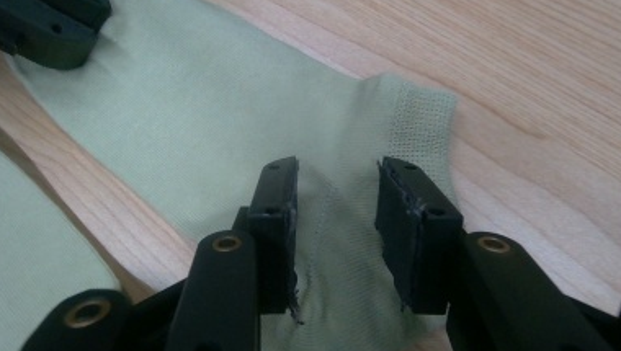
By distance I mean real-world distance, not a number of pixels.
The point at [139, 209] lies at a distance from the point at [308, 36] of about 8.8 cm.
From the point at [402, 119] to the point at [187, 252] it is 7.9 cm.
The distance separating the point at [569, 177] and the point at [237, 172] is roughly 10.8 cm.
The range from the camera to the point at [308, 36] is 13.6 cm.
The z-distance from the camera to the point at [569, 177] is 11.6 cm.
